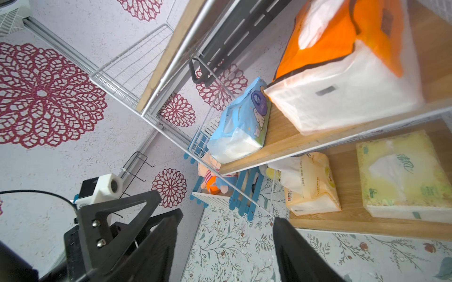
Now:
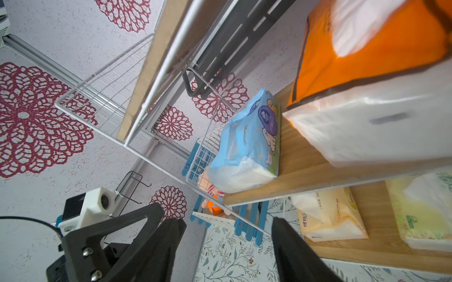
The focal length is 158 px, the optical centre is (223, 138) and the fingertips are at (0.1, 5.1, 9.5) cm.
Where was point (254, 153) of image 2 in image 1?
[245, 125]
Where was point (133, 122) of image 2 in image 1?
[151, 95]
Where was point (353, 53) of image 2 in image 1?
[308, 48]
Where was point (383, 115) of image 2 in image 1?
[322, 88]
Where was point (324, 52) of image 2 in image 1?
[294, 46]
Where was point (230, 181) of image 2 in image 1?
[225, 150]
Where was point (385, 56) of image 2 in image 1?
[325, 50]
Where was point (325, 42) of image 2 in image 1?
[296, 39]
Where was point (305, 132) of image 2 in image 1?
[280, 106]
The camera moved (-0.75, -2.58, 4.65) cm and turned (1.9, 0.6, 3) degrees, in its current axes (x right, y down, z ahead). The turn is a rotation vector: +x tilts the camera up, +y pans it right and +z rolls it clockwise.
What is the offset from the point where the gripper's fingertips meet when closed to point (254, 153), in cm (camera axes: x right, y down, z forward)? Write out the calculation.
Match in image 1: (245, 125)
Lens distortion: small, but non-square pixels can throw off triangulation
Depth ~ 17.6 cm
Right of the camera ~ 3.5 cm
Down from the camera ~ 1.5 cm
Offset = (right, down, depth) - fingertips = (3.5, 1.5, 17.6) - (0.1, 5.1, 9.5) = (3.4, -3.6, 8.1) cm
Is that point where the fingertips would close? no
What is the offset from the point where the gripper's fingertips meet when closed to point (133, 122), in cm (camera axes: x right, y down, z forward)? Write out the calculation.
Match in image 1: (151, 95)
Lens distortion: small, but non-square pixels can throw off triangulation
Depth ~ 15.6 cm
Right of the camera = (x - centre x) * depth / focal length = (133 - 223) * 15.6 / 158 = -8.9 cm
Down from the camera = (y - centre y) * depth / focal length = (122 - 138) * 15.6 / 158 = -1.6 cm
Offset = (right, down, depth) - fingertips = (-8.9, -1.6, 15.6) - (0.1, 5.1, 9.5) = (-9.0, -6.7, 6.1) cm
Is that point where the fingertips would close? no
